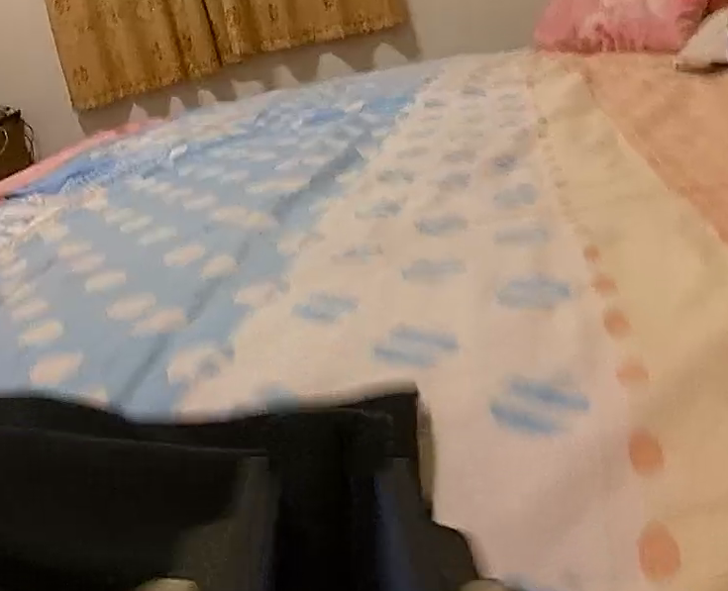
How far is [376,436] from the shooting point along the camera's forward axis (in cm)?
17.2

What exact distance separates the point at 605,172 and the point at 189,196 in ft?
1.180

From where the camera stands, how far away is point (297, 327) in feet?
0.850

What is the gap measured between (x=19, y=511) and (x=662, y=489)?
0.184 metres

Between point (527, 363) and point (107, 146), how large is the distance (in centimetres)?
119.8

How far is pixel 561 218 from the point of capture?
316mm

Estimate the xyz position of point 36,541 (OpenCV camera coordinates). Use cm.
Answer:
(-9.5, 7.2, 14.9)

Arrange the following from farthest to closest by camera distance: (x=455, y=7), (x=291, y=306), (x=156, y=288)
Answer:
(x=455, y=7)
(x=156, y=288)
(x=291, y=306)

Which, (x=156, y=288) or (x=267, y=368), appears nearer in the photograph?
(x=267, y=368)

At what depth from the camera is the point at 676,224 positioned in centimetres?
27.4

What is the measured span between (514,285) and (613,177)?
16.3 cm

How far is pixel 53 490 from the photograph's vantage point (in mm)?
160

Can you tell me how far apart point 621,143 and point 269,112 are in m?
0.741

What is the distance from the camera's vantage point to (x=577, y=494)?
0.481 ft

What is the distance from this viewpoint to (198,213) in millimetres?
481

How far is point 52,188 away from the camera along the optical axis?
85.1cm

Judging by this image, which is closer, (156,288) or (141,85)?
(156,288)

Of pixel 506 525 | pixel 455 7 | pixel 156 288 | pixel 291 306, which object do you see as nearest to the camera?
pixel 506 525

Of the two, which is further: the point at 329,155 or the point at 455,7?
the point at 455,7

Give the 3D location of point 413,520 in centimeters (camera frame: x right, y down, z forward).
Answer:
(0.9, 3.7, 9.7)

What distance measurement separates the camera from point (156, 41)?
87.75 inches

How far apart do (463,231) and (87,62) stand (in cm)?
253.9

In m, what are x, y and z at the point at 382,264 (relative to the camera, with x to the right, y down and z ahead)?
(0.009, -0.015, 0.306)
